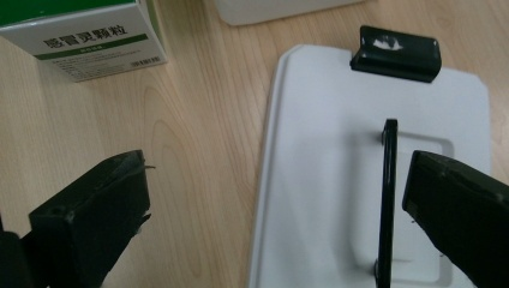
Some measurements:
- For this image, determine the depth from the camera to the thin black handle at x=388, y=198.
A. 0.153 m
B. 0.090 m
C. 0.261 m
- A
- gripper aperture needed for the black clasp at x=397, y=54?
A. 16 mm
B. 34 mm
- B
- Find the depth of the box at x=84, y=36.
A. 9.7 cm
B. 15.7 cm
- B
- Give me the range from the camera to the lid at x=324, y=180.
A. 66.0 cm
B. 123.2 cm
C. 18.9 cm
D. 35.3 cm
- C
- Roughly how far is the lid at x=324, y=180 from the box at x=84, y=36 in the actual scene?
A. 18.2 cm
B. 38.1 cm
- A
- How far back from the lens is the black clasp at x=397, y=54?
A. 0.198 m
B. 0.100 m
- A
